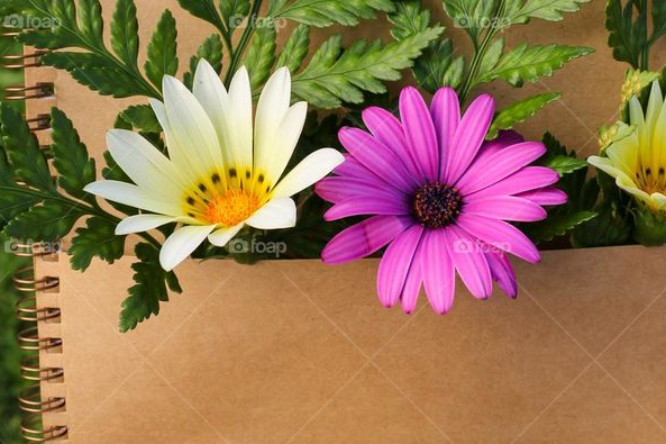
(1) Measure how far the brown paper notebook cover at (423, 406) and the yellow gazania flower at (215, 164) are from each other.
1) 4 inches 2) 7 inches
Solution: 1
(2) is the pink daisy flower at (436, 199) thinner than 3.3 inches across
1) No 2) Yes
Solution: 2
